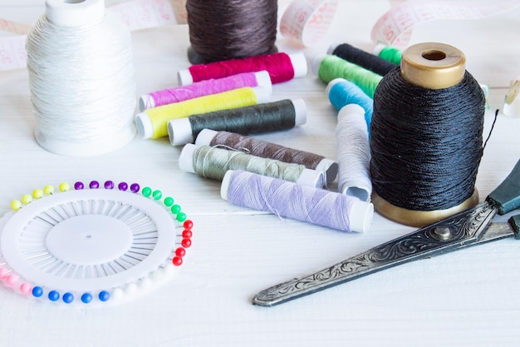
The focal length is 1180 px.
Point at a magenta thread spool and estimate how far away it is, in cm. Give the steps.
Pixel: (205, 89)
Opposite edges: (139, 102), (268, 76)
Size in the image = sqrt((268 - 139)**2 + (102 - 76)**2) = 132 px
True size ~ 6.6 cm
Distance = focal length * true size / size in the image = 1180 * 6.6 / 132 = 59.0 cm
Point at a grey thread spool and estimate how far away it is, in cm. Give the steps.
Pixel: (243, 161)
Opposite edges: (180, 156), (321, 176)
Size in the image = sqrt((321 - 180)**2 + (176 - 156)**2) = 142 px
True size ~ 6.3 cm
Distance = focal length * true size / size in the image = 1180 * 6.3 / 142 = 52.4 cm
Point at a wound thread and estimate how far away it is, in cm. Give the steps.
Pixel: (296, 200)
Opposite edges: (223, 184), (370, 219)
Size in the image = sqrt((370 - 223)**2 + (219 - 184)**2) = 151 px
True size ~ 6.4 cm
Distance = focal length * true size / size in the image = 1180 * 6.4 / 151 = 50.0 cm
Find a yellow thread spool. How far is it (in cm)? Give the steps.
Pixel: (197, 105)
Opposite edges: (137, 125), (267, 90)
Size in the image = sqrt((267 - 137)**2 + (125 - 90)**2) = 135 px
True size ~ 6.5 cm
Distance = focal length * true size / size in the image = 1180 * 6.5 / 135 = 56.8 cm
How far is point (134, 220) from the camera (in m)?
0.492
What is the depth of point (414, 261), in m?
0.474
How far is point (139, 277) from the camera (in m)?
0.461
